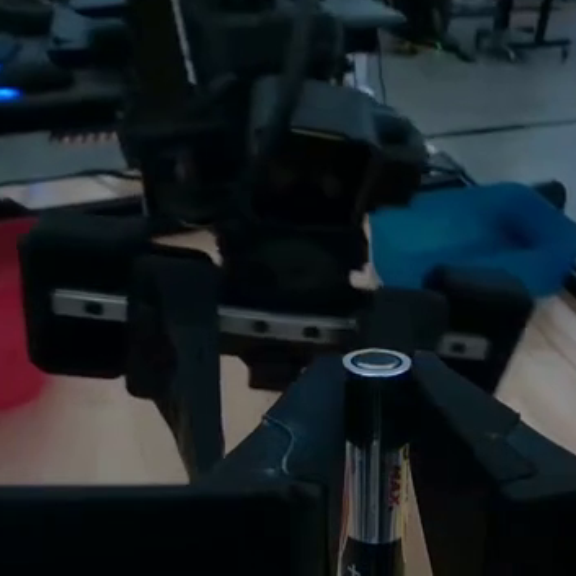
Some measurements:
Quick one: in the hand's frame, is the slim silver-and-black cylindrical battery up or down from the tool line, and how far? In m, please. 0.008 m up
